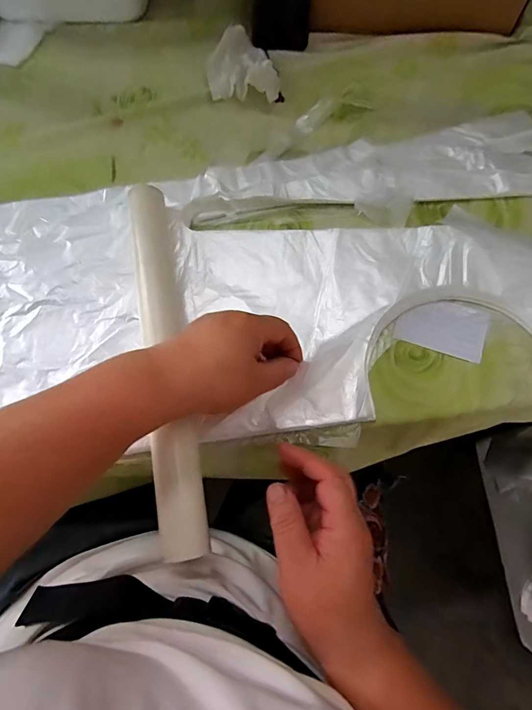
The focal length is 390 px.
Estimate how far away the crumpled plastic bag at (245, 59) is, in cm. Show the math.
Edges: (240, 24), (240, 101)
Physical size ≈ 10.2 cm
Apparent size = 101 - 24 = 77 px
Distance from the camera = focal length × physical size / apparent size = 390 × 10.2 / 77 = 51.7 cm
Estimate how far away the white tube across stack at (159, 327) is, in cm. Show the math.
Edges: (145, 184), (188, 561)
Physical size ≈ 36.3 cm
Apparent size = √((188 - 145)² + (561 - 184)²) = 379 px
Distance from the camera = focal length × physical size / apparent size = 390 × 36.3 / 379 = 37.4 cm
